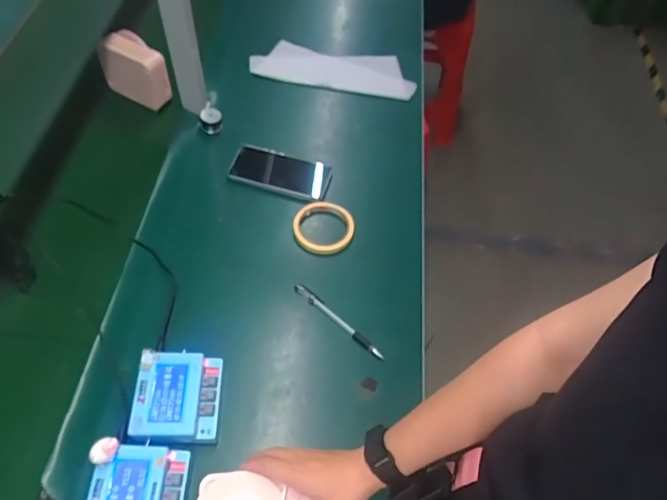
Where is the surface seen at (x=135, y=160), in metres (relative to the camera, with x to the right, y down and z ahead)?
(-0.409, -0.183, 1.003)

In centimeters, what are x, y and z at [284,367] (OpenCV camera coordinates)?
(-6.6, 15.8, 64.7)

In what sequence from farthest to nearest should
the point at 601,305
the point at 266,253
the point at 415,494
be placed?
the point at 266,253 → the point at 415,494 → the point at 601,305

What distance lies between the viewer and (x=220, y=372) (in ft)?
2.005

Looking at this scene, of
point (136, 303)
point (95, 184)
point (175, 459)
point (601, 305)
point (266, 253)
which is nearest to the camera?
point (601, 305)

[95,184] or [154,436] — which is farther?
[95,184]

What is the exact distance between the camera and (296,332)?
680mm

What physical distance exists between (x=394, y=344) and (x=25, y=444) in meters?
0.484

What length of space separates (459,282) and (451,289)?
0.117 ft

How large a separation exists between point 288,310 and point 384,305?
141 millimetres

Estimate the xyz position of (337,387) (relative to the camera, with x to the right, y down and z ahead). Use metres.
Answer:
(0.006, 0.182, 0.636)

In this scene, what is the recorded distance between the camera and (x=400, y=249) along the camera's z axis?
0.798 meters

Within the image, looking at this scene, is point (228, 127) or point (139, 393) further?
point (228, 127)

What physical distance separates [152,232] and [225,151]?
9.18 inches

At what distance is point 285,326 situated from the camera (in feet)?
2.251

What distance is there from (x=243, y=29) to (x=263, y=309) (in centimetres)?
86.0

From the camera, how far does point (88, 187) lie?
100.6cm

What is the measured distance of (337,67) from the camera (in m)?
1.054

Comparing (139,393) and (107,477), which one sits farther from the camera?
(139,393)

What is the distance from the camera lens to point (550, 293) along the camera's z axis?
1.752 m

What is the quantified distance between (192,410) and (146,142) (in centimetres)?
62.6

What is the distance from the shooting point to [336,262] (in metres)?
0.746

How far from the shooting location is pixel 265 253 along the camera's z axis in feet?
2.474
